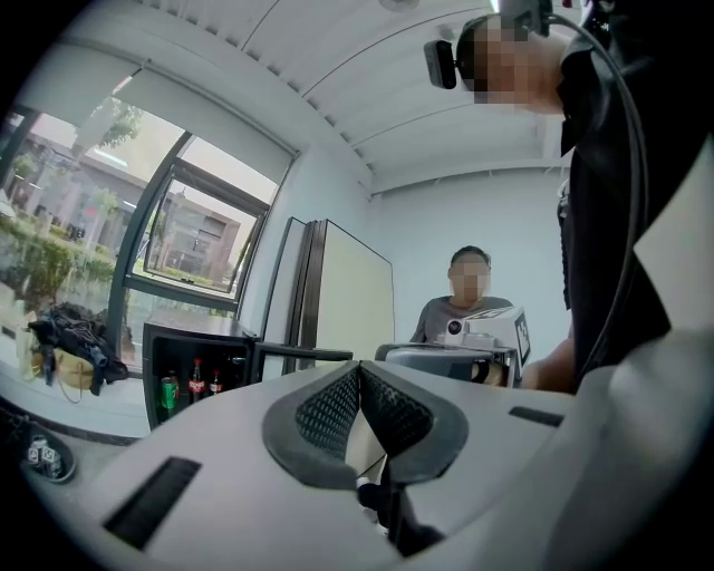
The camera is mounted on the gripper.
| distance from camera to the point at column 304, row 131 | 46.3 in |
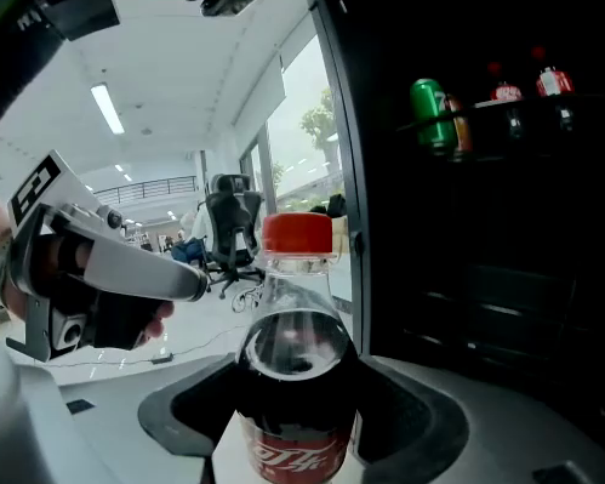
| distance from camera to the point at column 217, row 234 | 57.2 in |
